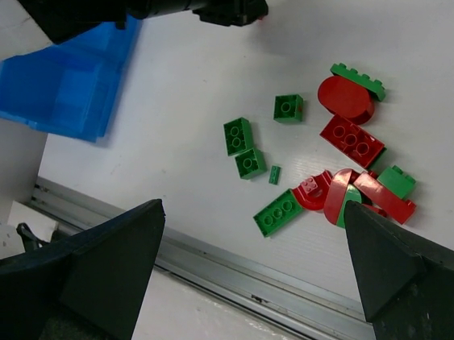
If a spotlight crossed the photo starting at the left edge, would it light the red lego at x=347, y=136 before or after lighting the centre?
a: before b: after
b: after
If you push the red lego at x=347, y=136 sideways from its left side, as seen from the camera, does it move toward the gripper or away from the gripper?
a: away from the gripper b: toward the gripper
a: away from the gripper
